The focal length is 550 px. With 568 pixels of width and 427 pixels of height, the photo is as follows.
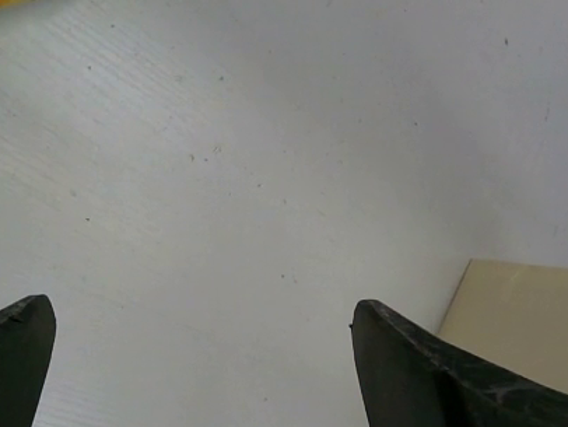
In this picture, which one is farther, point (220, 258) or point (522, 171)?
point (522, 171)

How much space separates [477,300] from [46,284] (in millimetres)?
383

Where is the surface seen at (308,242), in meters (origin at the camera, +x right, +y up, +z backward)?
(0.017, -0.022, -0.406)

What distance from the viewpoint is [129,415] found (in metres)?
0.309

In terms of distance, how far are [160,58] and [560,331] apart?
14.20 inches

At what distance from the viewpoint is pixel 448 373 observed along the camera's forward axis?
0.306 feet

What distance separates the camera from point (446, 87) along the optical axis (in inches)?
20.41

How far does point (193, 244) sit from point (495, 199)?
1.190ft

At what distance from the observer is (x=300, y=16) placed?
397 mm

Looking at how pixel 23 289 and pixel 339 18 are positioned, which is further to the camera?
pixel 339 18

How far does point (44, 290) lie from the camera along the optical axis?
27.6 centimetres

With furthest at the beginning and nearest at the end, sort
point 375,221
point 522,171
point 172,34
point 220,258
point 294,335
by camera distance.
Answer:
point 522,171, point 375,221, point 294,335, point 220,258, point 172,34

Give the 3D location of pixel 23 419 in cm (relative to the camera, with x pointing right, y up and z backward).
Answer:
(-6.2, -4.9, -12.1)

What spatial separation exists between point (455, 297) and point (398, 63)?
0.221 metres

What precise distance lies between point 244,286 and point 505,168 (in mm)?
351

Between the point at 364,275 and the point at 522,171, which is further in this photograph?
the point at 522,171

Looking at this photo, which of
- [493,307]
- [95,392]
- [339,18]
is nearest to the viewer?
[95,392]

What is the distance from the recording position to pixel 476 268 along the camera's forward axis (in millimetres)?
542

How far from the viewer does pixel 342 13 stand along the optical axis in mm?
426

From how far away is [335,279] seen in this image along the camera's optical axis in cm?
42.6

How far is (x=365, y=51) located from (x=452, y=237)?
195 mm

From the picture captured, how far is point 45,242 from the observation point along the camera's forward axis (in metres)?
0.277

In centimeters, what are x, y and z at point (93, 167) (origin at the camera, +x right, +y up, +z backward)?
(-10.5, 2.6, -29.5)
